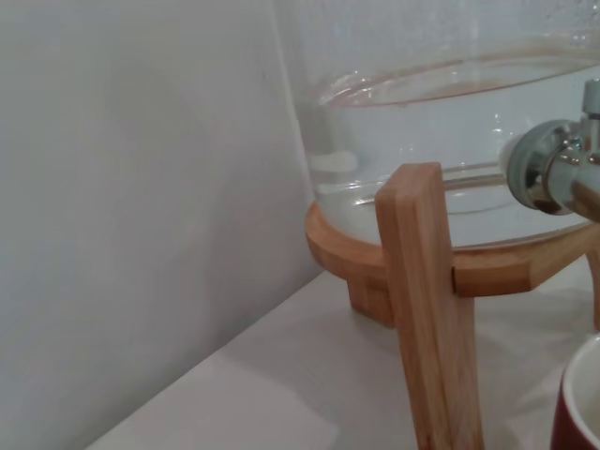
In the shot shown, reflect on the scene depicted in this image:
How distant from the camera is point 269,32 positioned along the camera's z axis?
401mm

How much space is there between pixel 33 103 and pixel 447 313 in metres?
0.22

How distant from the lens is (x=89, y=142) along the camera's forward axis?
0.31 metres

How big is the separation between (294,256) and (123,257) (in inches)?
6.04

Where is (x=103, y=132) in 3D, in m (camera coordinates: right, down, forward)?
(-0.105, -0.052, 0.317)

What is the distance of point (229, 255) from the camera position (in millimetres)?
400

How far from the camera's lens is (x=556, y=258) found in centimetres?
21.3

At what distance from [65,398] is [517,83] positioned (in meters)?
0.28

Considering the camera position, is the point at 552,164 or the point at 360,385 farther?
the point at 360,385

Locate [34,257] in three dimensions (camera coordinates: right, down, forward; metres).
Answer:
(-0.134, 0.015, 0.298)

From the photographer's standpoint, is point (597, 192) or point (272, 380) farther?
point (272, 380)

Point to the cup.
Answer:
(583, 406)

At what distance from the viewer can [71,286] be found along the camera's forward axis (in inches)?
12.42

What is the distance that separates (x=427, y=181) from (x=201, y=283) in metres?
0.23

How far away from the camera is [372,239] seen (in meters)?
0.24

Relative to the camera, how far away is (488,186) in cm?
22.3

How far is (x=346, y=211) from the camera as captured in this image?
256 mm

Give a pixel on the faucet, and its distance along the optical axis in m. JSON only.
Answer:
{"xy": [555, 168], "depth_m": 0.193}

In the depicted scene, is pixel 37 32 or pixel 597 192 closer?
pixel 597 192
